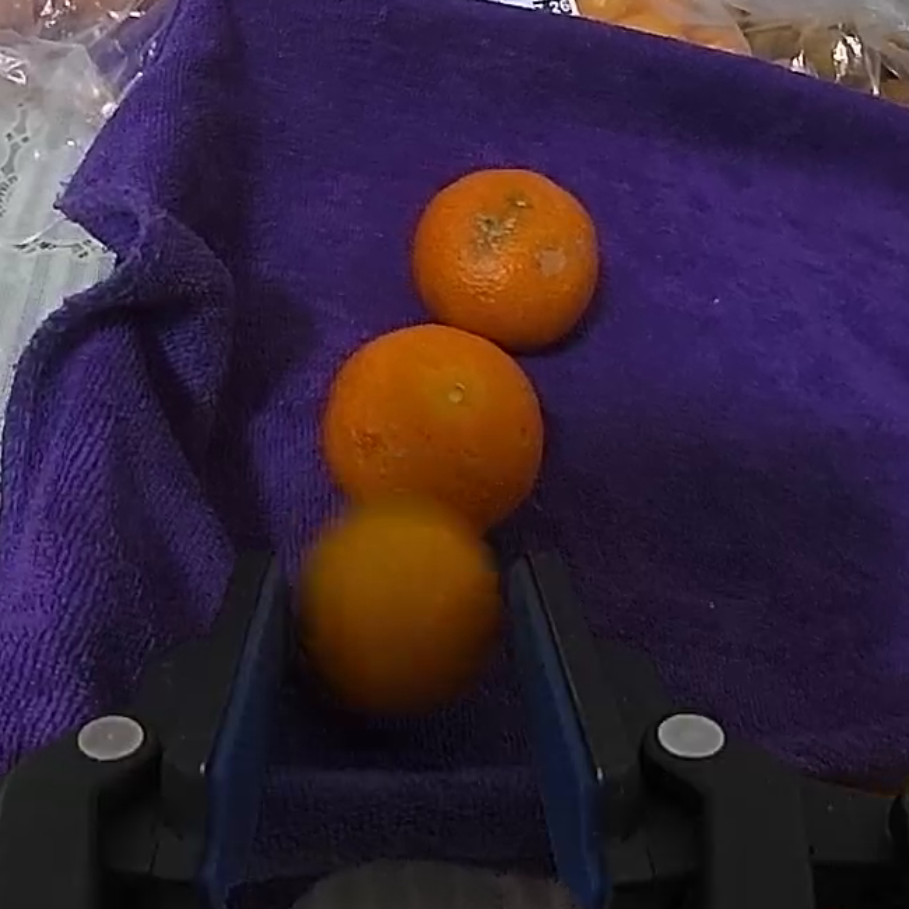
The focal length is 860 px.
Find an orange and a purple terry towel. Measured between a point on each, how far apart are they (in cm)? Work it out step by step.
Orange: at (499, 248), depth ≈ 17.4 cm
Purple terry towel: at (796, 487), depth ≈ 18.4 cm
Difference across the image ≈ 8.9 cm
Depth difference = 18.4 - 17.4 = 1.0 cm
Straight-line distance = √(difference across the image² + depth difference²) = √(8.9² + 1.0²) = 9.0 cm
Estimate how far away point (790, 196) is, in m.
0.259
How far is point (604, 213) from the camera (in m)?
0.233
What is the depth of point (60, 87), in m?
0.199
